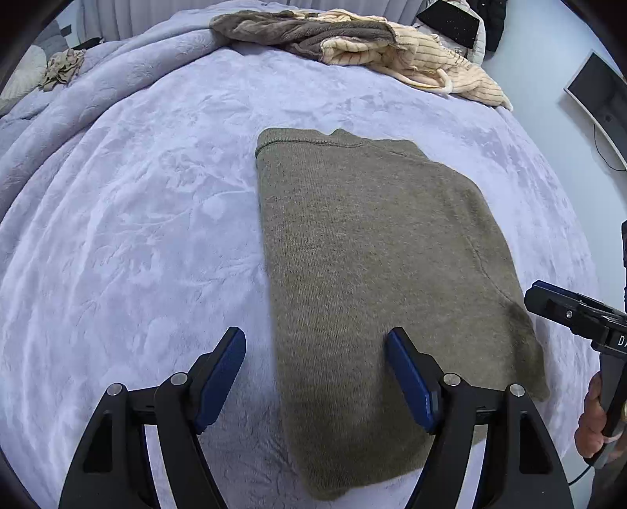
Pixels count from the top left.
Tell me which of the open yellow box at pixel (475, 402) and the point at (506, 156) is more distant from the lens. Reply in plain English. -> There isn't an open yellow box in this view.
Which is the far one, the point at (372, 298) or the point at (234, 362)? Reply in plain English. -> The point at (372, 298).
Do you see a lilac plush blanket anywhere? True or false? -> true
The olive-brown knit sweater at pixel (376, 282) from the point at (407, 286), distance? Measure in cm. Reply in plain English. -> approx 2.2 cm
